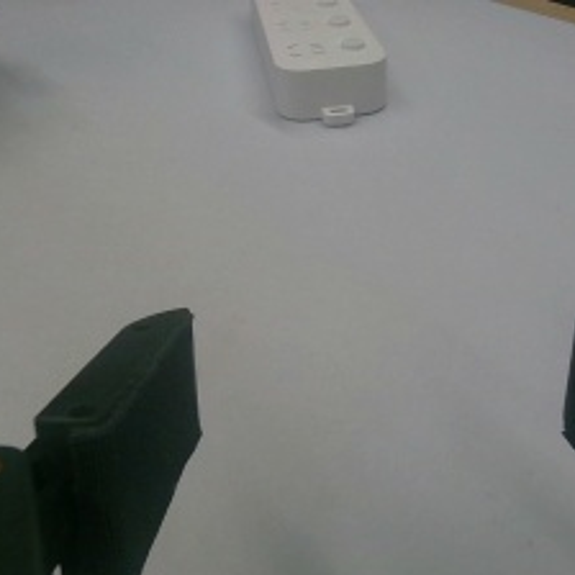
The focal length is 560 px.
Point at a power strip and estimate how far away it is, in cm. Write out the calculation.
Location: (317, 50)
Opposite edges: (265, 64), (386, 64)
Size in the image = 386 - 265 = 121 px
True size ≈ 7.1 cm
Depth = focal length · true size / size in the image = 560 · 7.1 / 121 = 32.9 cm
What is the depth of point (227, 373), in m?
0.199
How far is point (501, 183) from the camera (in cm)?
28.4
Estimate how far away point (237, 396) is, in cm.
19.1
